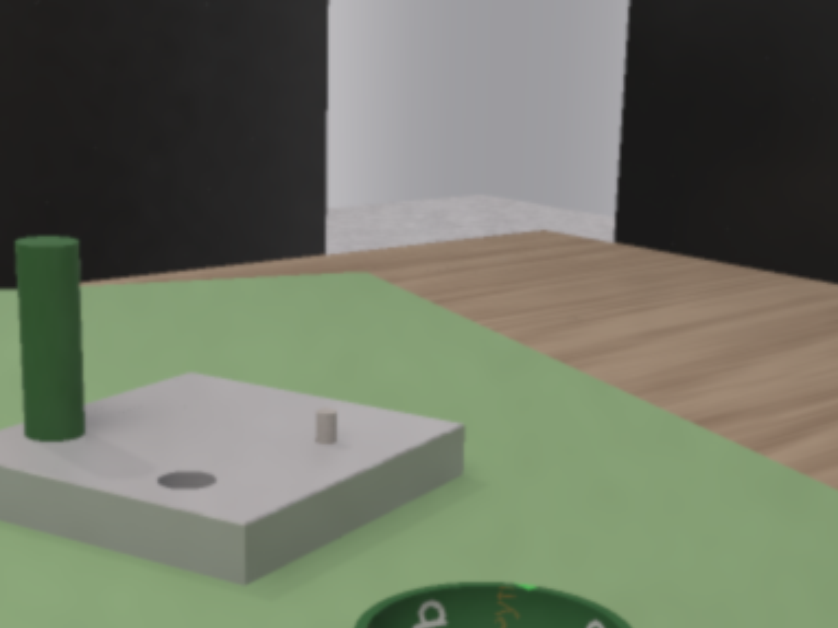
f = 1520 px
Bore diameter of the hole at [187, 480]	1.5 centimetres
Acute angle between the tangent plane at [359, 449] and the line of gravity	90 degrees
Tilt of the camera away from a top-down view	78 degrees
